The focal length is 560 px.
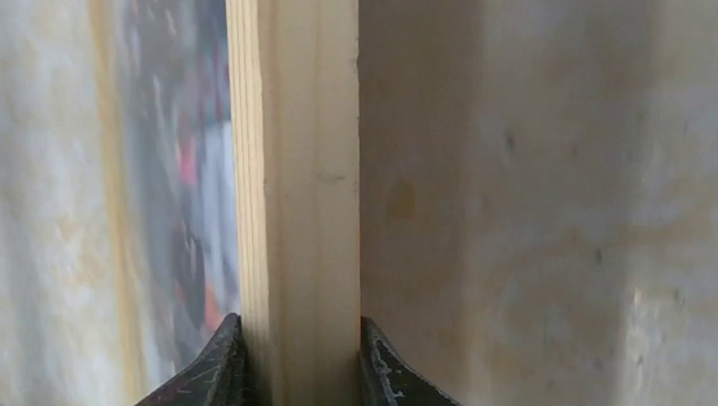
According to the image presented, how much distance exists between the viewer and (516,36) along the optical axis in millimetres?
226

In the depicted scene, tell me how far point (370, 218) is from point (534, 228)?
0.264 feet

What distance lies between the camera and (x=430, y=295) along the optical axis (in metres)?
0.261

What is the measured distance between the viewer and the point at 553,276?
0.740 feet

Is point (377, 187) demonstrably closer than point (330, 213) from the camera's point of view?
No

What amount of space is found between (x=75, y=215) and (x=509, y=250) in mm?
378

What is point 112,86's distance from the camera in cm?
40.3

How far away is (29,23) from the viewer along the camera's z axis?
47.1 cm

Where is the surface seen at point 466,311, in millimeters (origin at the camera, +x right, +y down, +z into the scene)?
(48, 49, 250)

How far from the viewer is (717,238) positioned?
0.192 m

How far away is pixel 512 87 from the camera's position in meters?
0.228

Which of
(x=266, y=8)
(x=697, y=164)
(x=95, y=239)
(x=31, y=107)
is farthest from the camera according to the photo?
(x=31, y=107)

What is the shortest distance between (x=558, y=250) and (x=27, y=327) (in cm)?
55.6

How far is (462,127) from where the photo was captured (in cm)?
24.3

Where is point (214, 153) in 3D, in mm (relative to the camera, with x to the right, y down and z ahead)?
(-88, -30, 340)

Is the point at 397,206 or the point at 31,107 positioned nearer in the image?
the point at 397,206

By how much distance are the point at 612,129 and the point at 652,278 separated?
55 millimetres

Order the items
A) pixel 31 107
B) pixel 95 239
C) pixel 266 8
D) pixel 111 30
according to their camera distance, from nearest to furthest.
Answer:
pixel 266 8 → pixel 111 30 → pixel 95 239 → pixel 31 107

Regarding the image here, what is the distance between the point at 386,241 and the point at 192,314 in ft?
0.568

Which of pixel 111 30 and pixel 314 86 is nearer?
pixel 314 86

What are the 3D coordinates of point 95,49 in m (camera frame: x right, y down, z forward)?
(-0.195, -0.113, 0.412)

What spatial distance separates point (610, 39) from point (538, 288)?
0.315ft

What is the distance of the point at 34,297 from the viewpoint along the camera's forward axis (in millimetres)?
541
